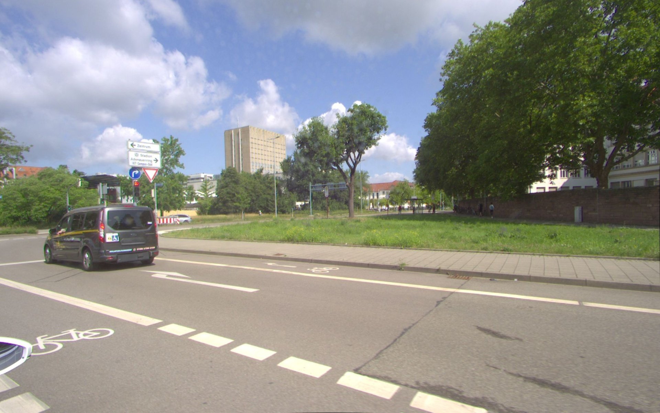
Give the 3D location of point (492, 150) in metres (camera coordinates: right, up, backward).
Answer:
(12.44, 4.55, -25.83)

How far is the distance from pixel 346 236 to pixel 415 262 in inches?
247

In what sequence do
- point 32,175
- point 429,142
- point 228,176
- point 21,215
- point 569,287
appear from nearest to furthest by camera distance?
point 569,287
point 429,142
point 32,175
point 21,215
point 228,176

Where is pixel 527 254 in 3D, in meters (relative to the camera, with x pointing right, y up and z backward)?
(5.87, -1.20, -10.03)

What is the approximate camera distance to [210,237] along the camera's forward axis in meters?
18.1

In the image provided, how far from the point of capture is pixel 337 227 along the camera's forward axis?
19640 millimetres

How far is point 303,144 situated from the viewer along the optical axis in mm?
31660

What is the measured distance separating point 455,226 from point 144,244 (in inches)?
699

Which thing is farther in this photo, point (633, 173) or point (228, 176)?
point (228, 176)

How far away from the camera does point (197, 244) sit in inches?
619

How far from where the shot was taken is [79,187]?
46589 mm

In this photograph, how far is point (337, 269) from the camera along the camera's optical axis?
30.6 feet

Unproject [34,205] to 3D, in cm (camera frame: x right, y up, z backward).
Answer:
(-3807, 89, -4348)

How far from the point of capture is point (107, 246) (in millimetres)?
9351

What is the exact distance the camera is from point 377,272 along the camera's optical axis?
8.79m

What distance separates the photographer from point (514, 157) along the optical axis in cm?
2816

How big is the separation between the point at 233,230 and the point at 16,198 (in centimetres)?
4243

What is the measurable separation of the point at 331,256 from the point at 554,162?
32503 millimetres

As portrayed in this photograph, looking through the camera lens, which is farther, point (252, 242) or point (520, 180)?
point (520, 180)

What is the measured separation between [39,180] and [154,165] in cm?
3800

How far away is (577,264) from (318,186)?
72.1m

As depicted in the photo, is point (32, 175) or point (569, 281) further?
point (32, 175)

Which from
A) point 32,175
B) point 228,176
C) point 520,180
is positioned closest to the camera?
point 520,180
